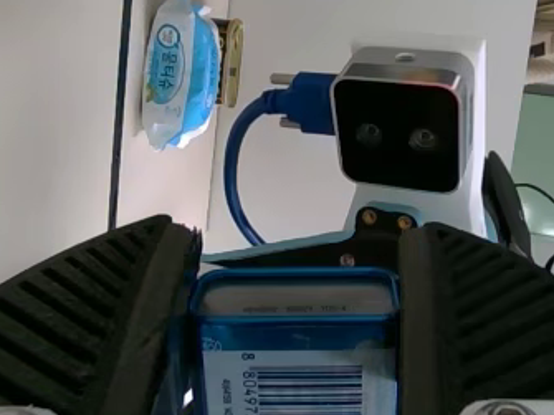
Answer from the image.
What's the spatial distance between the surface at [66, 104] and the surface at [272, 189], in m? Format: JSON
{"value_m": 0.412}

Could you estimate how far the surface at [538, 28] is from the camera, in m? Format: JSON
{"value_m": 1.106}

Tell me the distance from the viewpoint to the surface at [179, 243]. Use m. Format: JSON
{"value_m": 0.113}

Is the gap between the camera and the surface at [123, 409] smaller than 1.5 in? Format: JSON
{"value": false}

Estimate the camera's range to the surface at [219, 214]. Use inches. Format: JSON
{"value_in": 35.3}

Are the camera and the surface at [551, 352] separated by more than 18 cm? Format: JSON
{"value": false}

